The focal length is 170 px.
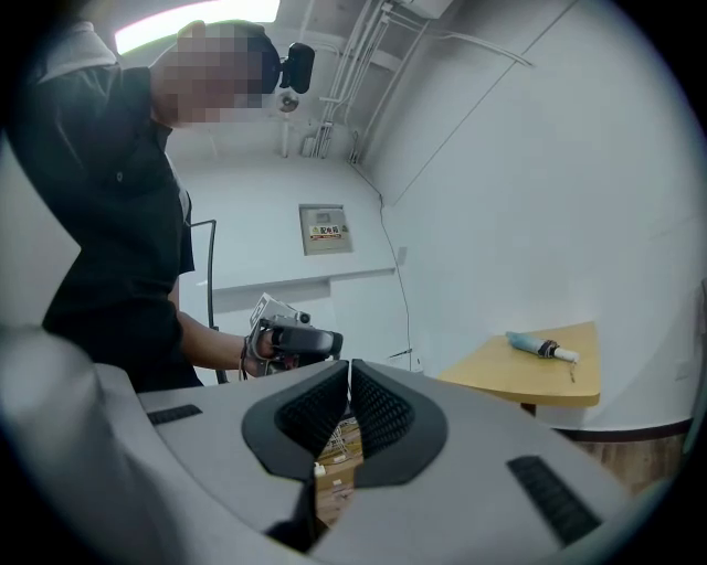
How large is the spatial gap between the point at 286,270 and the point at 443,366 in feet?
5.15

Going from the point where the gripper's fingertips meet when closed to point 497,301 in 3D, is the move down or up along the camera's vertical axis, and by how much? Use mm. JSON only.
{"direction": "down", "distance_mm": 88}

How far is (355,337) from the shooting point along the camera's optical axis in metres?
1.33

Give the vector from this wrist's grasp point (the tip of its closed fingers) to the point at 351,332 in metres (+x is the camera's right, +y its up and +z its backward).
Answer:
(-0.015, -0.387, -1.226)

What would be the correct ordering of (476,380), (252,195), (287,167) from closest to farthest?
(476,380)
(252,195)
(287,167)

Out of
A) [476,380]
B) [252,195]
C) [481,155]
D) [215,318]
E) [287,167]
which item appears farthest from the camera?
[287,167]

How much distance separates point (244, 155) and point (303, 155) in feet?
2.28

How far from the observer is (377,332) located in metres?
1.40

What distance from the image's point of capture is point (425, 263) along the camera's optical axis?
1.37 metres

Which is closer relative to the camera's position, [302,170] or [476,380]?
[476,380]

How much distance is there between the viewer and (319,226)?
1.51 meters

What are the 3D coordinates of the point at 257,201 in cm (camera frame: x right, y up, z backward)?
(-90.2, 72.9, -135.1)

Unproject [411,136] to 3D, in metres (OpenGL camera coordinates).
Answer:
(0.519, 1.306, -1.202)

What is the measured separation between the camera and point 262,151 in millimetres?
1501

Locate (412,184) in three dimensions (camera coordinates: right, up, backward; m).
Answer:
(0.525, 0.856, -1.349)

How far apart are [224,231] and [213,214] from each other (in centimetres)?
23.7

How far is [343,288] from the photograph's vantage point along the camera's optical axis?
4.626 feet

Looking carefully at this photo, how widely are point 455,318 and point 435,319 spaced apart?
0.21m

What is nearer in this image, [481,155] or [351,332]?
[481,155]

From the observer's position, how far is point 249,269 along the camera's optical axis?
1.16 metres

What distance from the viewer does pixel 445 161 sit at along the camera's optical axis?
995 millimetres

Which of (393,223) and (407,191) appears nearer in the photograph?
(407,191)

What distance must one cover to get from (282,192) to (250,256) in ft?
2.40

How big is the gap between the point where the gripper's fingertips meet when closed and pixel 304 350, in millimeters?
99

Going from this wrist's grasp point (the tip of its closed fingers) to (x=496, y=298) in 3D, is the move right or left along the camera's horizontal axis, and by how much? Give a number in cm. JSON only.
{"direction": "right", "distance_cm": 89.0}

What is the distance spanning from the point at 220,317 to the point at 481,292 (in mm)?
1909

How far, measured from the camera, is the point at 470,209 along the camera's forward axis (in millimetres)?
928
